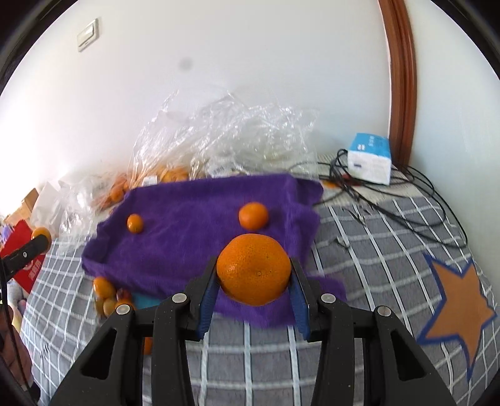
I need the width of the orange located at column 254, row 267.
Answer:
approximately 1.6 inches
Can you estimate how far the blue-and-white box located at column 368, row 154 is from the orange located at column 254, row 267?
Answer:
approximately 12.5 inches
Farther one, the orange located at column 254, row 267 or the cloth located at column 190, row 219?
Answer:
the cloth
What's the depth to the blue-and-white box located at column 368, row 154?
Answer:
approximately 11.6 inches
